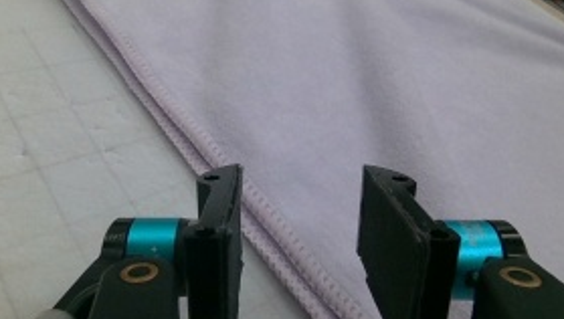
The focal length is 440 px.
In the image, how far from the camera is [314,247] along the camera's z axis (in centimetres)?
13.3

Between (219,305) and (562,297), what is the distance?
5.4cm

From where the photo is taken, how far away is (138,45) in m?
0.184

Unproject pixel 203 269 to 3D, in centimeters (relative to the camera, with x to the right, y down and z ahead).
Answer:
(-1.3, 1.8, 7.0)

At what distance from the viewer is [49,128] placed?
5.57 inches

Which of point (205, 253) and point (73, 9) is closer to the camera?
point (205, 253)

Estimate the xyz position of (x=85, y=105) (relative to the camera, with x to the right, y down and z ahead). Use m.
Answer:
(-0.070, -0.019, 0.154)

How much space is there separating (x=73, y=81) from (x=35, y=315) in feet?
0.297

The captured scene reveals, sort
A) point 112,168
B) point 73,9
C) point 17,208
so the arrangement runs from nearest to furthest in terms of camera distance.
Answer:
point 17,208
point 112,168
point 73,9

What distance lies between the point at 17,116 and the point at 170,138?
0.166 ft

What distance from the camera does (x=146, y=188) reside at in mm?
138

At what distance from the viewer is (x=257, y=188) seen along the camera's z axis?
5.59 inches

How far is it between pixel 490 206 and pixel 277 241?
4.22 inches

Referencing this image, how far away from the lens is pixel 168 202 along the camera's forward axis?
0.449 feet

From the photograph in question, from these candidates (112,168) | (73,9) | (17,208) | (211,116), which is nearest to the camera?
(17,208)

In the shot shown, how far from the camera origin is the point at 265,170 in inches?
6.22

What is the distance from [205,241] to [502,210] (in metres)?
0.163

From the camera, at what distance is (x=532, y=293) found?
2.72 inches

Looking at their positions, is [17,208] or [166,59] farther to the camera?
[166,59]

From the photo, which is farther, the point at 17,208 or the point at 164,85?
the point at 164,85

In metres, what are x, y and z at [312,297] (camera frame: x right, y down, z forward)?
(0.009, 0.041, 0.127)

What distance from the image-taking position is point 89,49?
0.574 feet

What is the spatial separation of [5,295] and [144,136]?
0.225ft
